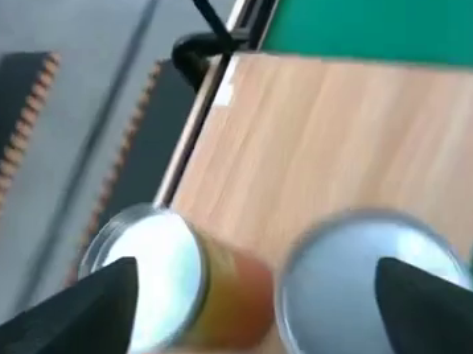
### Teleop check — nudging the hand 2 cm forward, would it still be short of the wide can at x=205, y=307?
Yes

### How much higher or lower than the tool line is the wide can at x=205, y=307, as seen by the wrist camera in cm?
4.5 cm down

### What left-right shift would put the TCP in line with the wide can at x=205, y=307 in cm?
1.6 cm to the left

